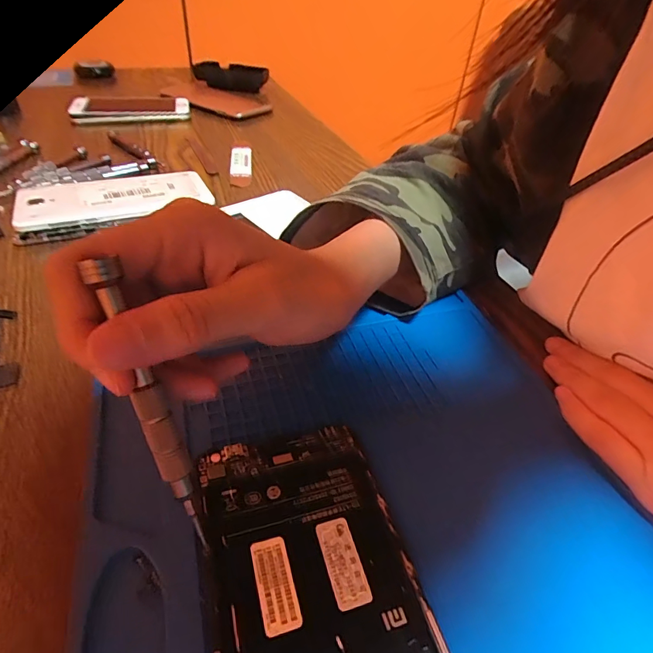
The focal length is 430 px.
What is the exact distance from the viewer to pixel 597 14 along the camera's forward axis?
19.8 centimetres

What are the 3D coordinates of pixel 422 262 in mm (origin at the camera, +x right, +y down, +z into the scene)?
(55, -37, 243)

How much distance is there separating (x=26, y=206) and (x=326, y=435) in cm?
29.2

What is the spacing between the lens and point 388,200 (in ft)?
0.818

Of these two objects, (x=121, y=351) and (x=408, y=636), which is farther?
(x=408, y=636)

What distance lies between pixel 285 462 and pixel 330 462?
0.020 m

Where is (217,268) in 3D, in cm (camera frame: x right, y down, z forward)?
(-3.8, -2.0, 14.8)

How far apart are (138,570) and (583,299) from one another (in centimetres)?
23.3

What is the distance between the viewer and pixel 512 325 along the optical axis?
282mm

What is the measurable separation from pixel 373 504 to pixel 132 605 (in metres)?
0.093

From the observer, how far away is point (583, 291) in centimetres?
21.7

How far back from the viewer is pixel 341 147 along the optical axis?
0.502 m

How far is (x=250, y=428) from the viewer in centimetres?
20.0

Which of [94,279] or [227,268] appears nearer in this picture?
[94,279]

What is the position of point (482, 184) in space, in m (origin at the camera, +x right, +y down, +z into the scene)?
(0.107, -0.097, 0.291)

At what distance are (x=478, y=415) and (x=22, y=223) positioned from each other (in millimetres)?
328

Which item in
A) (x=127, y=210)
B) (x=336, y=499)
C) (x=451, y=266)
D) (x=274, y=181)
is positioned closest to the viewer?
(x=336, y=499)

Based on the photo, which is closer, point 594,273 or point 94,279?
point 94,279

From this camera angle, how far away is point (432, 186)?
10.81 inches

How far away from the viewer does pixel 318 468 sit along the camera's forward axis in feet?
0.604

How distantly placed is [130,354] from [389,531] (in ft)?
0.383

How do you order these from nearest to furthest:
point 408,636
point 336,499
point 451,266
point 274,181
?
point 408,636 → point 336,499 → point 451,266 → point 274,181

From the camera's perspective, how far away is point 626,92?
0.582 feet
